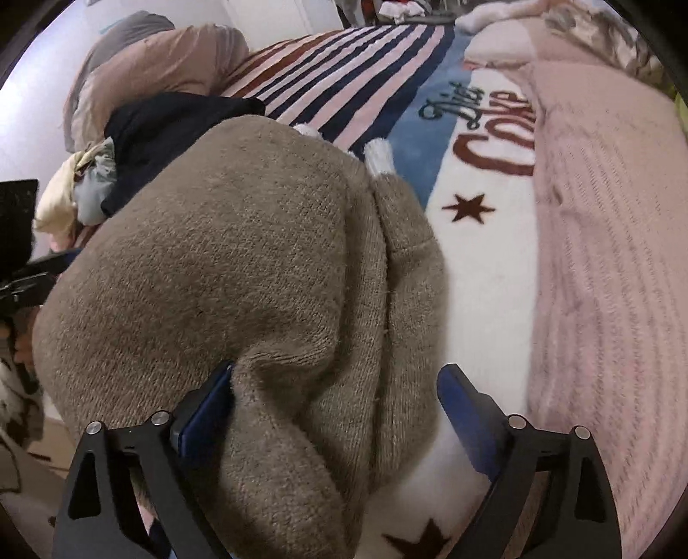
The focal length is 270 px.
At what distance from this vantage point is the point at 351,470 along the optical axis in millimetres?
99

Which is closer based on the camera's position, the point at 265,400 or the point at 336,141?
the point at 265,400

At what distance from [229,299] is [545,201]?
223 millimetres

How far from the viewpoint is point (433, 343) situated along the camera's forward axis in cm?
14.0

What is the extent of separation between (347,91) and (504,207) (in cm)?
31.6

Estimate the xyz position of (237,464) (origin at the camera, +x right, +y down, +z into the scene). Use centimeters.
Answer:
(-3.3, 5.7, 7.1)

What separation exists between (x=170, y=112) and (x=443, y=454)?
0.618 meters

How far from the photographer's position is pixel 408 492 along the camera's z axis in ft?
0.362

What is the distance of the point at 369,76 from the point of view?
342mm

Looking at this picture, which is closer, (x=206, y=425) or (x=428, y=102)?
(x=206, y=425)

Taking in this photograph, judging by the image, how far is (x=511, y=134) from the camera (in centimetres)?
19.9

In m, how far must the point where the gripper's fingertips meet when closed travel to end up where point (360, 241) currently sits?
0.071

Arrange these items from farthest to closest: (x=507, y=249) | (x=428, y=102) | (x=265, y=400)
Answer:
(x=428, y=102) > (x=507, y=249) > (x=265, y=400)

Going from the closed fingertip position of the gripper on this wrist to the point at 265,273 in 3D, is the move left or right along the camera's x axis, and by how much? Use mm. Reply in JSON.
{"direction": "left", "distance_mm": 32}

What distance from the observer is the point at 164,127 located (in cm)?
35.1

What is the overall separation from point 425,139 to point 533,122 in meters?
0.152

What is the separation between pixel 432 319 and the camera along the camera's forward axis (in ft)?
0.477

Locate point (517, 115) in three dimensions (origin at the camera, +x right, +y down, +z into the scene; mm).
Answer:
(217, -213, 208)

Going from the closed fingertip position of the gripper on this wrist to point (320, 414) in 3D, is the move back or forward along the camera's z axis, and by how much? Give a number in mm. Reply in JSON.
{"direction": "back", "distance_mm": 21}

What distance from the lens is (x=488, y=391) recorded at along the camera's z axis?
0.123 metres

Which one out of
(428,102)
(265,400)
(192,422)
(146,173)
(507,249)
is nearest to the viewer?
(192,422)

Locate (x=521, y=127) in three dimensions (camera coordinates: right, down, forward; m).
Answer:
(0.208, -0.185, 0.198)

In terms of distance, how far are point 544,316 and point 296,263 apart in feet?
0.468

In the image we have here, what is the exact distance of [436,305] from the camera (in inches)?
5.86

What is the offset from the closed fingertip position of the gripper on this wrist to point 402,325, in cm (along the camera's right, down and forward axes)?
(3.6, -1.8, 1.5)

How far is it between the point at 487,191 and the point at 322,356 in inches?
7.20

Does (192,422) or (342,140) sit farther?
(342,140)
